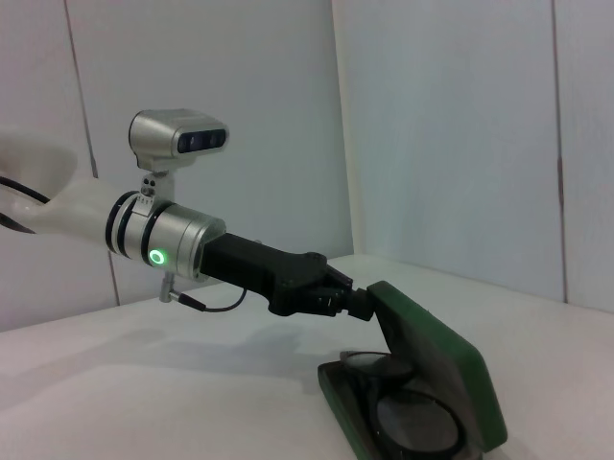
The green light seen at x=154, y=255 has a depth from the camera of 0.477 metres.
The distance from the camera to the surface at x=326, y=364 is 0.506 metres.
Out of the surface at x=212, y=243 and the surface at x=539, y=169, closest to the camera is the surface at x=212, y=243.
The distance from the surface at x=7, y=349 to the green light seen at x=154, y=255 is 0.325 metres.
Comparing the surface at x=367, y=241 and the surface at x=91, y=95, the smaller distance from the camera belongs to the surface at x=91, y=95.
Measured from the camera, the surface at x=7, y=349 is 0.679 metres away.
